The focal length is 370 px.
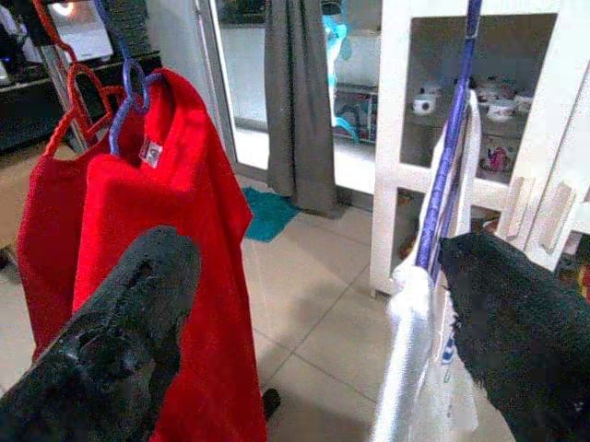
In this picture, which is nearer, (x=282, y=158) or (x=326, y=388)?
(x=326, y=388)

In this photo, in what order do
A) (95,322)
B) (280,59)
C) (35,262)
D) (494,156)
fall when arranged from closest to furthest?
(95,322), (35,262), (494,156), (280,59)

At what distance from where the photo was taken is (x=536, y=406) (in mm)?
65

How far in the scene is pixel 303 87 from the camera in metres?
1.27

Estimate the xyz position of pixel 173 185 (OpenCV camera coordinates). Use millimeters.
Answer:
(-100, -25, 305)

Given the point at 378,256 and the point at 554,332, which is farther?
the point at 378,256

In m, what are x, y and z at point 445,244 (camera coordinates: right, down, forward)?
(0.040, 0.008, 0.100)

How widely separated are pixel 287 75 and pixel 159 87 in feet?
3.35

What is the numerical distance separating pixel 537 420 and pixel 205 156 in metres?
0.32

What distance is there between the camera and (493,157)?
0.91m

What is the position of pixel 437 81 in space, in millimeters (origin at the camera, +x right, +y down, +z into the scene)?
(333, -316, 872)

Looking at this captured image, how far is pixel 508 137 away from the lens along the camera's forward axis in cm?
77.6

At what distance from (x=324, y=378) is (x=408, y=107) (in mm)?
719

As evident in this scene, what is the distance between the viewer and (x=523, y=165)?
2.403 ft

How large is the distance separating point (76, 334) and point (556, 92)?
80.3 centimetres

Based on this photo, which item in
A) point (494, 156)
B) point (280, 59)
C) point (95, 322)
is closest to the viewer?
point (95, 322)

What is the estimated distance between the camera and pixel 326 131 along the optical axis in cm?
133.8

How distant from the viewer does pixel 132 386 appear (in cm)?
6.2

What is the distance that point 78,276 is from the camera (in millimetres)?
238

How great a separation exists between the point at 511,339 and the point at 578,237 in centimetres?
86.6

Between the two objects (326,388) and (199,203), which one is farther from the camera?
(326,388)

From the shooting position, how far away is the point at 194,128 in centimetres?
34.5

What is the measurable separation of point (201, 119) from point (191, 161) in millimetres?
50
